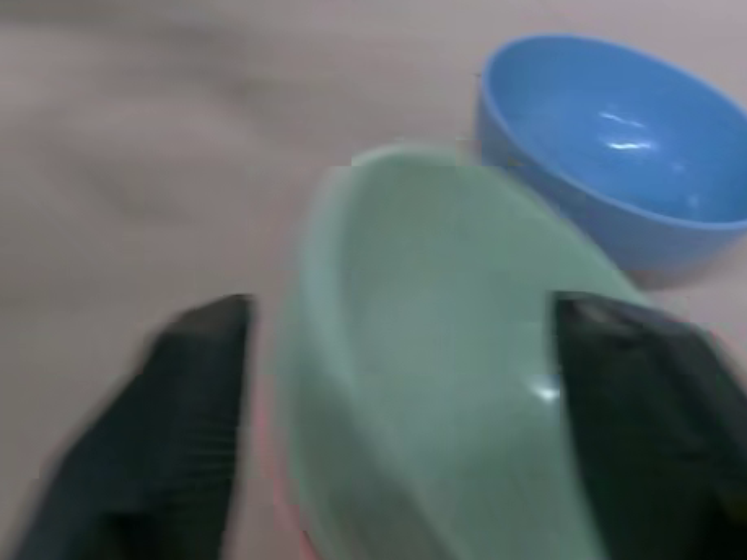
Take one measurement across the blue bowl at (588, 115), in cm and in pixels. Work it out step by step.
Actual size ≈ 12.8 cm
Edge pixels: (502, 49), (743, 235)
Apparent size = √((743 − 502)² + (235 − 49)²) = 304 px
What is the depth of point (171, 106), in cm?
30.6
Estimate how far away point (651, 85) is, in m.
0.32
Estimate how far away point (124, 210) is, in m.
0.26
